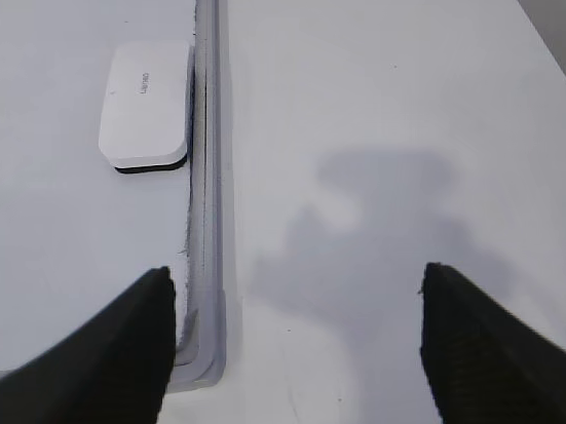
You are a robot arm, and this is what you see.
Need depth of the spot at pixel (351, 262) from the camera.
A. 0.634 m
B. 0.344 m
B
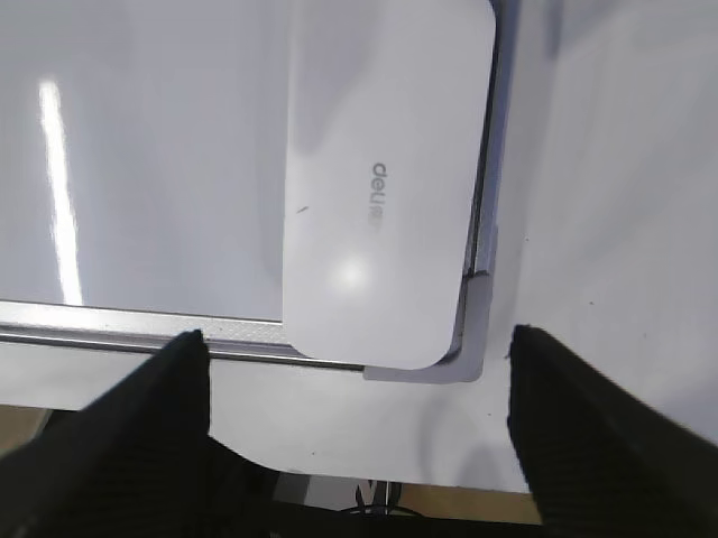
Need depth of the spot at pixel (193, 211) from the camera.
A. 0.140 m
B. 0.228 m
B
